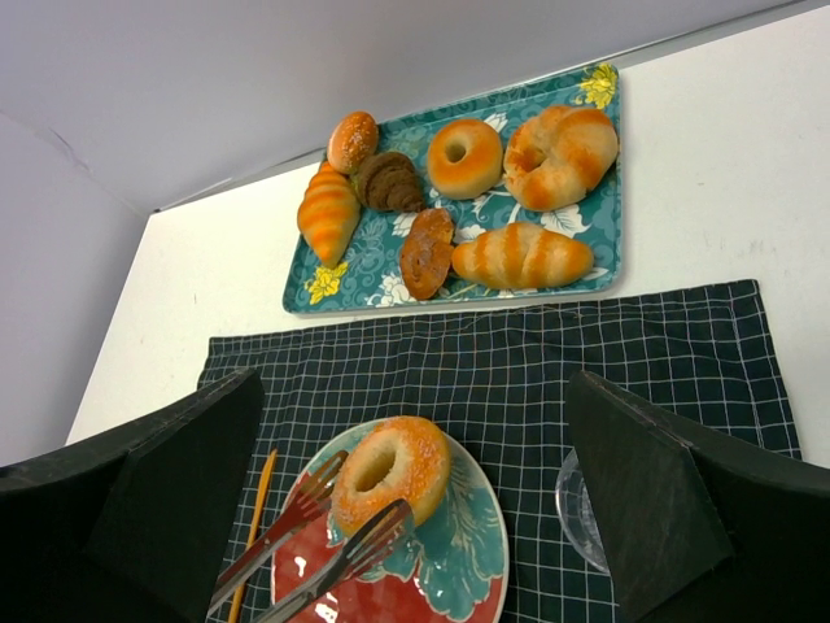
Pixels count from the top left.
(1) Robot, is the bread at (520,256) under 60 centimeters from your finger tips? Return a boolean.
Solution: True
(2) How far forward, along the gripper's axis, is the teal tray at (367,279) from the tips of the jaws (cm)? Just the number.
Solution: 31.6
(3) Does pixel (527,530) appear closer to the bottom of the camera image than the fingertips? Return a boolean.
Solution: True
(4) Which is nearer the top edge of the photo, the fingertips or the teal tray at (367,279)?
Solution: The teal tray at (367,279)
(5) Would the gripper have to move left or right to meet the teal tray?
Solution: left
